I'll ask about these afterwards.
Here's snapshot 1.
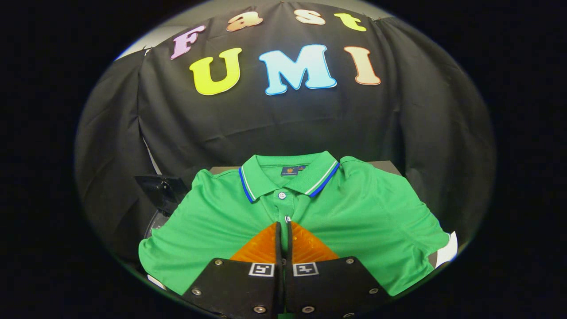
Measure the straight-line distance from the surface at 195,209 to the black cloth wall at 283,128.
63.8 centimeters

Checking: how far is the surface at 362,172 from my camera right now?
19.6 centimeters

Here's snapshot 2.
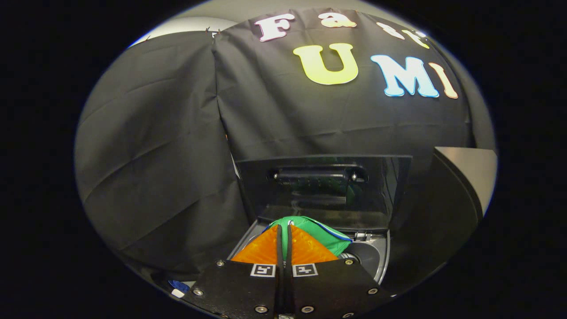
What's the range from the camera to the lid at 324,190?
27.2 centimeters

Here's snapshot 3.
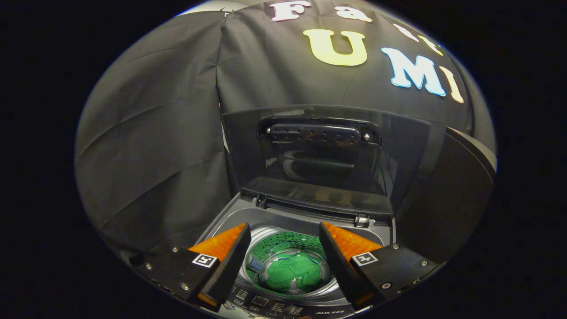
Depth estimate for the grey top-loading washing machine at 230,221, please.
27.5 centimeters

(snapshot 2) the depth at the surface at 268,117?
70.6 centimeters

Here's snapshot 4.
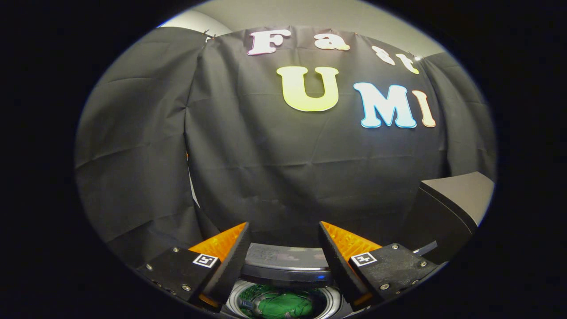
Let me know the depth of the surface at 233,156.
63.9 centimeters

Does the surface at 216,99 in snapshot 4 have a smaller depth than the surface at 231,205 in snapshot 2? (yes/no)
yes

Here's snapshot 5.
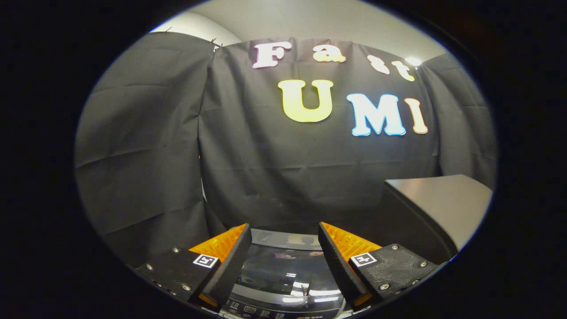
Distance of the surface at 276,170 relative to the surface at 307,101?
48.8 centimeters

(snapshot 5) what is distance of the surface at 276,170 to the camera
78.5 centimeters

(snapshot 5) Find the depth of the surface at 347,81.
71.6 centimeters

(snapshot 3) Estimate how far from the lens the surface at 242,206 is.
30.4 centimeters

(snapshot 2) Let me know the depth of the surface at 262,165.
29.6 centimeters

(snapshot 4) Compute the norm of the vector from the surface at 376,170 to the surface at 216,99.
91.0 centimeters

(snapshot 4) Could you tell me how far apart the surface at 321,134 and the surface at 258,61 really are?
59.2 centimeters

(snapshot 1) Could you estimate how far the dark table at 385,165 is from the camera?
22.5 centimeters

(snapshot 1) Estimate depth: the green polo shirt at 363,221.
13.4 centimeters

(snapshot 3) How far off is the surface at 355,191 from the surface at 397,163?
9.6 centimeters

